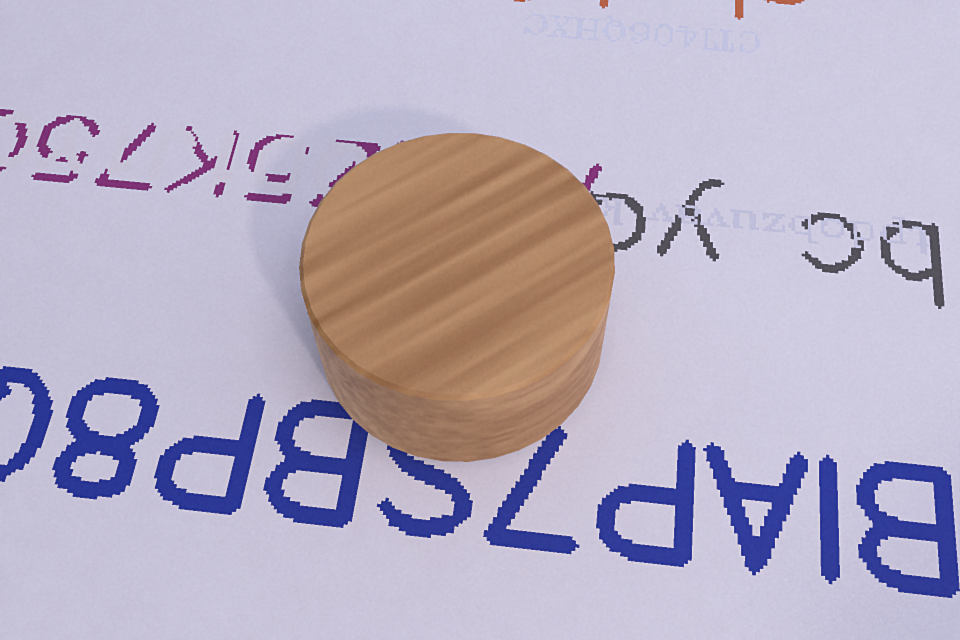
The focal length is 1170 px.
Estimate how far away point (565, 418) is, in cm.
21.7
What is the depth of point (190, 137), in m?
0.252
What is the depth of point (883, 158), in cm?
24.7
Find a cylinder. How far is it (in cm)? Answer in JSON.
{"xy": [458, 294], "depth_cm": 20.0}
